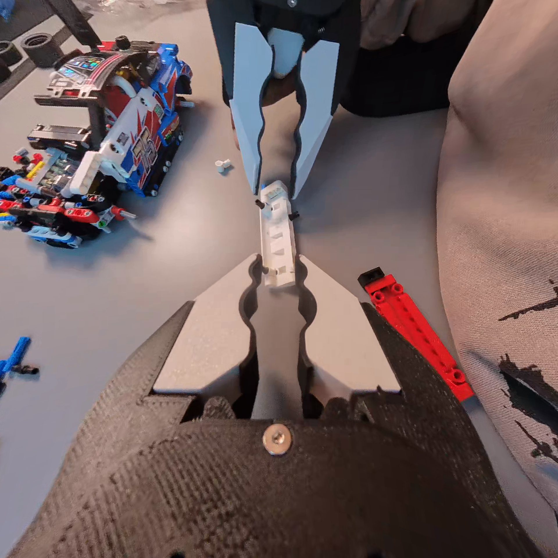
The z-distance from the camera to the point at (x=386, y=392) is 0.064 meters.
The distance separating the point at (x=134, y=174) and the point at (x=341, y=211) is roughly 0.190 meters.
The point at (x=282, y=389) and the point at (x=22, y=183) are 0.259 meters apart.
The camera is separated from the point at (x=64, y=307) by 0.184 meters.
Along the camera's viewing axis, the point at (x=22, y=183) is 0.188 meters out.
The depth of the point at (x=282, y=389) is 0.155 meters.
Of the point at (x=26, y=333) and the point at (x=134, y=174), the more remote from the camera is the point at (x=134, y=174).
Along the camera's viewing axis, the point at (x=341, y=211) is 0.213 meters out.
